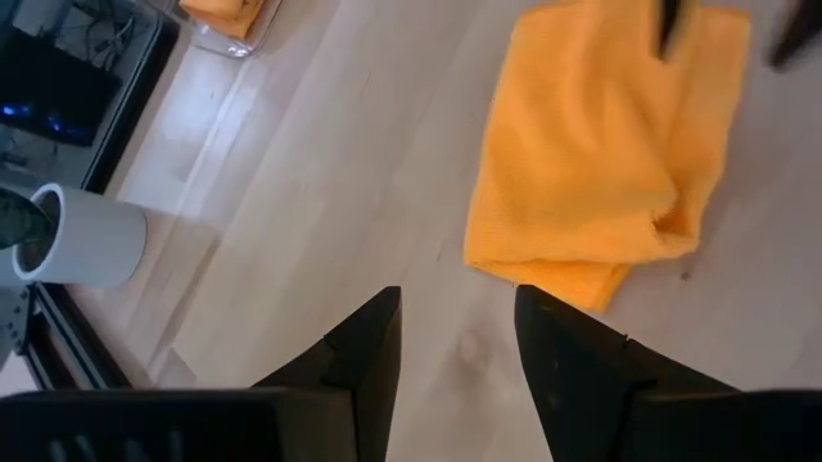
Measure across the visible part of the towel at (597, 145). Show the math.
Physical size ≈ 12.2 cm
Endpoints: (488, 122), (720, 173)
Size in the image = √((720 − 488)² + (173 − 122)²) = 238 px
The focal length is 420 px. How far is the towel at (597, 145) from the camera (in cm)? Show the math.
Depth = focal length × physical size ÷ size in the image = 420 × 12.2 ÷ 238 = 21.5 cm
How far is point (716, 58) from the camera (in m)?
0.20
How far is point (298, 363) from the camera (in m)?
0.07
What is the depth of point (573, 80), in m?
0.23
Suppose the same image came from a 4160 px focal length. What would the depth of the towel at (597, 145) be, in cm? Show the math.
Depth = focal length × physical size ÷ size in the image = 4160 × 12.2 ÷ 238 = 213.2 cm
